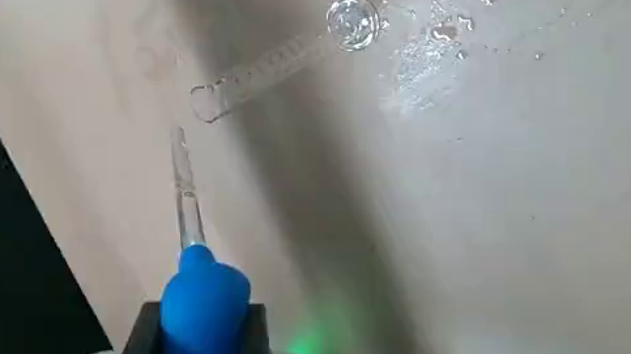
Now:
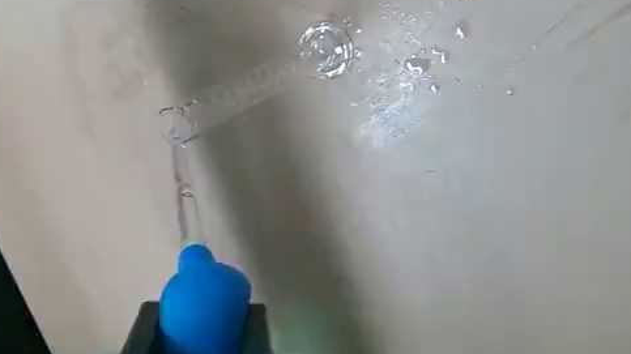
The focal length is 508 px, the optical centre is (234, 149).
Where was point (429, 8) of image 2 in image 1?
out of view
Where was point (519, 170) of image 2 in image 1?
[549, 135]
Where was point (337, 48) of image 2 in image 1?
[363, 21]
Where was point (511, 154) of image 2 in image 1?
[541, 119]
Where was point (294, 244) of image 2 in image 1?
[327, 216]
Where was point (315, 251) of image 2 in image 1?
[348, 221]
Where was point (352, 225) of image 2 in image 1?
[383, 195]
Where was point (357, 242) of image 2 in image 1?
[388, 211]
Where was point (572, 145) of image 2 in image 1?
[604, 108]
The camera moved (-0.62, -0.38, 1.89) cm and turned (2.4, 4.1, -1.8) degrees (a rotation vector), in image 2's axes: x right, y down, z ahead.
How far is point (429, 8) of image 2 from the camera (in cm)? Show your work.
Match in image 1: out of view, so can't triangulate
Estimated depth ≈ 45.7 cm
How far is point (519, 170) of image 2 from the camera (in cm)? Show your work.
Match in image 1: (549, 135)
Lens distortion: small
With the camera's turn undone = (549, 135) rotated by (-2.4, -4.1, 1.8) degrees = (501, 165)
Disparity in x = 501 - 519 = -18 px
Pixels from centre = 501 - 234 = 267 px
Depth = (focal length · move right - pixels from centre · move ahead) / disparity = (508 · (-0.62) - 267 · 1.89) / (-18) = (-314.96 - 504.63) / (-18) = -819.59 / (-18) = 45.5 cm
